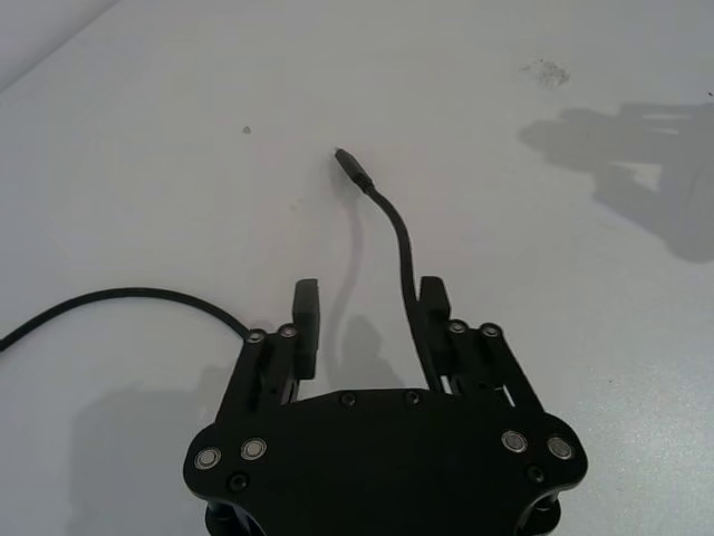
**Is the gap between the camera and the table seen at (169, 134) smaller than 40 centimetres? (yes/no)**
Yes

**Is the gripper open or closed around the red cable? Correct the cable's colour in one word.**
Black

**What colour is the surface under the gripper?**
White or light grey

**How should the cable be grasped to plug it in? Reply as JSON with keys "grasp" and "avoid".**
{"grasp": "hold the rigid connector body at the end gently but firmly", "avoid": "pulling or sharply bending the cord"}

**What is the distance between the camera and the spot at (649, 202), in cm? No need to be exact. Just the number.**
22

